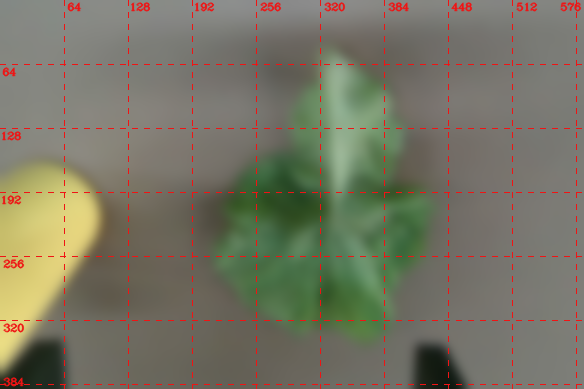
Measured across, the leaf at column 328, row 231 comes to 11 cm.
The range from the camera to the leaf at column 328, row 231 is 33 cm.
